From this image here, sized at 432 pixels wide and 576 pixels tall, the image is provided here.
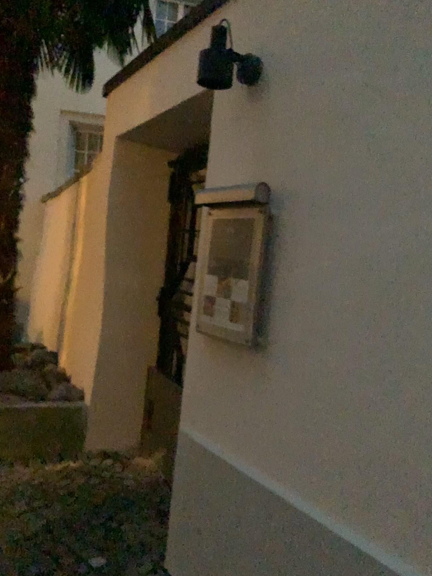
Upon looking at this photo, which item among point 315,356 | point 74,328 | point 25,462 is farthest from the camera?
point 74,328

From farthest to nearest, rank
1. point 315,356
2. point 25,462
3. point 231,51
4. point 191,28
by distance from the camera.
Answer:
point 25,462 > point 191,28 > point 231,51 > point 315,356

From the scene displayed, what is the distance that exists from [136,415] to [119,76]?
7.59 feet

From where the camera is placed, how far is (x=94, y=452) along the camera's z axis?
3580mm

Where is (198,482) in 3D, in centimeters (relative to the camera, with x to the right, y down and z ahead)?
(-7, 78, 214)

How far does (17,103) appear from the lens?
430 centimetres

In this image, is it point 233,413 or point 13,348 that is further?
point 13,348

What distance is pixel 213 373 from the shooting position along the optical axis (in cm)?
213

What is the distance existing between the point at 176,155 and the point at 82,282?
4.48 feet

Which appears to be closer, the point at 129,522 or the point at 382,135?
the point at 382,135

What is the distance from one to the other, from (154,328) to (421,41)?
263 centimetres

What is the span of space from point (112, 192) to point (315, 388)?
2.28m

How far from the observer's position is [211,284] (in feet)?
6.93

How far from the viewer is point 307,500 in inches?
64.6

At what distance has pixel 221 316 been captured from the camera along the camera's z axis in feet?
6.67

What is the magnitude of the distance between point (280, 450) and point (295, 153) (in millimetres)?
1003

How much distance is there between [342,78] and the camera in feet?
5.46

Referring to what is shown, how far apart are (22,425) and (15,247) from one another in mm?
1661

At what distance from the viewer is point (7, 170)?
4.34 m

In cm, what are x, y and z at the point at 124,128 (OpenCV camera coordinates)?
(-57, -100, 331)

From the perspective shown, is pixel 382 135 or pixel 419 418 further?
pixel 382 135

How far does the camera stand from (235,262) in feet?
6.48

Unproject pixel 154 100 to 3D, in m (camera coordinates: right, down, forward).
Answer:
(-0.34, -1.03, 2.91)
